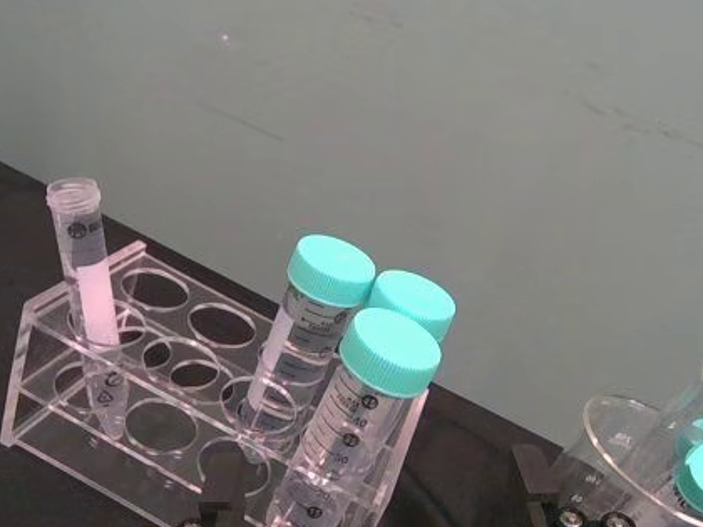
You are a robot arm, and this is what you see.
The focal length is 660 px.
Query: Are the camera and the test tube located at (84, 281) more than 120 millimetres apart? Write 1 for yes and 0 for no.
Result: 1
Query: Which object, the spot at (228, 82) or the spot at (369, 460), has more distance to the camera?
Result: spot at (228, 82)
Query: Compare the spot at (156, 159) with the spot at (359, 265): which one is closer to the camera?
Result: spot at (359, 265)
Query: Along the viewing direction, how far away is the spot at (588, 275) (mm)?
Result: 738
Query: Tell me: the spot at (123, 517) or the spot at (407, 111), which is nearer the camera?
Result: spot at (123, 517)
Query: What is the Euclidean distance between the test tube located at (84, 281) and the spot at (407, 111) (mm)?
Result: 537
